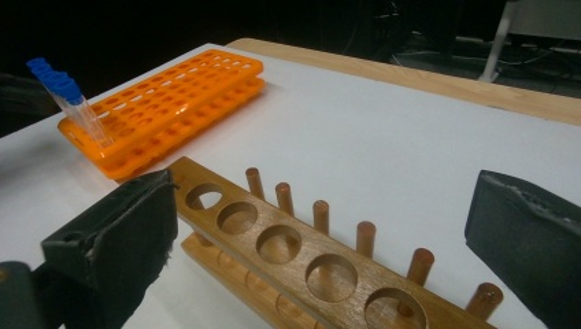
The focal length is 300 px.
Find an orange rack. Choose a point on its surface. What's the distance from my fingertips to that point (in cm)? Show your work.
Where the fingertips would meet: at (313, 181), depth ≈ 11.2 cm
Orange rack: at (167, 107), depth ≈ 35.1 cm
Forward = object depth − fingertip depth = 35.1 − 11.2 = 23.9 cm
Right of the fingertips ≈ -15.3 cm
Down from the fingertips ≈ -7.3 cm
Total distance = √(forward² + right² + down²) = √(23.9² + (-15.3)² + (-7.3)²) = 29.3 cm
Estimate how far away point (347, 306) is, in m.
0.12
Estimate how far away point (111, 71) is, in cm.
103.0
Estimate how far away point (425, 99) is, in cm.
37.9
